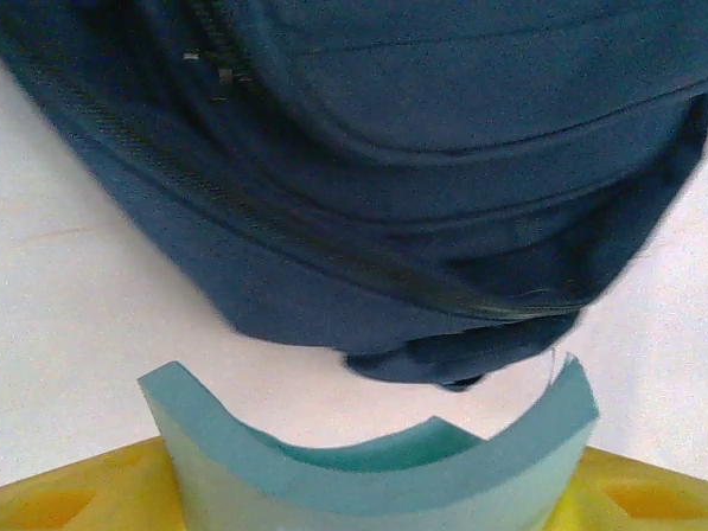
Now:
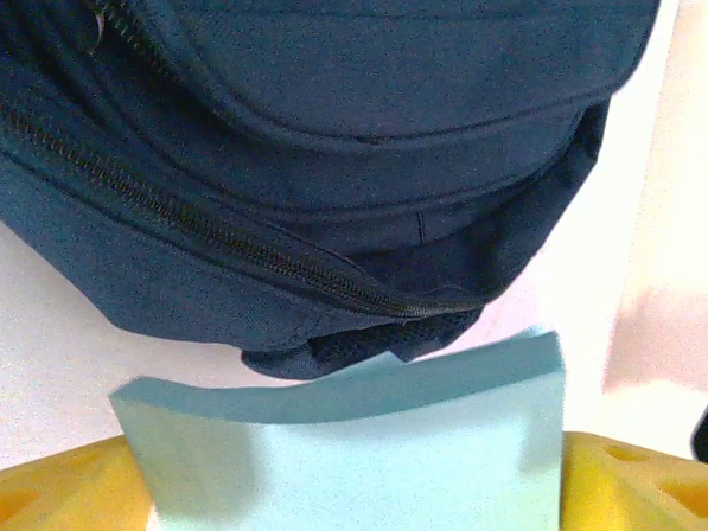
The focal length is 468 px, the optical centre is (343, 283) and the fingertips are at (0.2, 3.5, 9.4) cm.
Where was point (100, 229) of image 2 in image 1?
[222, 241]
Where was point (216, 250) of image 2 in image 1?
[319, 259]
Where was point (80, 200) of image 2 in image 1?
[205, 217]
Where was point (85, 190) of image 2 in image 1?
[210, 208]
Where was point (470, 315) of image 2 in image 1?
[567, 319]
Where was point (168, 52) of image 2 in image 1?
[278, 92]
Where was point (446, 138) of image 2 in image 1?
[537, 143]
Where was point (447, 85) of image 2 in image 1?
[537, 94]
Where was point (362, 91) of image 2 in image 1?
[450, 108]
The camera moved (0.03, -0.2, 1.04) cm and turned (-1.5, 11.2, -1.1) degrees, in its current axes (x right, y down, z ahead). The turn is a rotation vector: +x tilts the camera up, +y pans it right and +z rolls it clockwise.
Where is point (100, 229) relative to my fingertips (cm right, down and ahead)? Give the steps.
In image 1: (222, 241)
Lens distortion: small, but the shift is too small to rely on once the turn is undone
Depth by eye ≈ 10.3 cm
Right of the camera = (x − centre x) × depth ÷ focal length = (100 − 343) × 10.3 ÷ 468 = -5.3 cm
Down from the camera = (y − centre y) × depth ÷ focal length = (229 − 283) × 10.3 ÷ 468 = -1.2 cm
From the fingertips = (right, down, depth) − fingertips = (-5.3, -1.2, 10.3) − (0.2, 3.5, 9.4) = (-5.5, -4.7, 0.9) cm
Between the fingers? no
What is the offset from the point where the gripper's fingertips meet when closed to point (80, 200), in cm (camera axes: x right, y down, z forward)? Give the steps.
In image 1: (205, 217)
Lens distortion: small, but the shift is too small to rely on once the turn is undone
Depth by eye ≈ 9.7 cm
Right of the camera = (x − centre x) × depth ÷ focal length = (80 − 343) × 9.7 ÷ 468 = -5.5 cm
Down from the camera = (y − centre y) × depth ÷ focal length = (200 − 283) × 9.7 ÷ 468 = -1.7 cm
From the fingertips = (right, down, depth) − fingertips = (-5.5, -1.7, 9.7) − (0.2, 3.5, 9.4) = (-5.7, -5.2, 0.3) cm
Between the fingers? no
